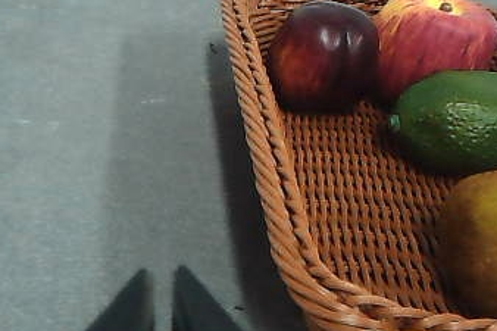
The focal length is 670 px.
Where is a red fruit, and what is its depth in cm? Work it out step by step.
Location: (324, 49)
Endpoints: (322, 2), (322, 111)
Apparent size = 111 − 2 = 109 px
Real size ≈ 6.2 cm
Depth = focal length × real size / apparent size = 670 × 6.2 / 109 = 38.1 cm
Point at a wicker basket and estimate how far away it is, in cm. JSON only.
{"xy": [350, 211], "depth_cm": 32.4}
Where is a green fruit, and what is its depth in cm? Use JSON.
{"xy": [458, 119], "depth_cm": 33.4}
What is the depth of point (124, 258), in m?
0.289
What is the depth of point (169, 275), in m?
0.284
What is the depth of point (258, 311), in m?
0.273
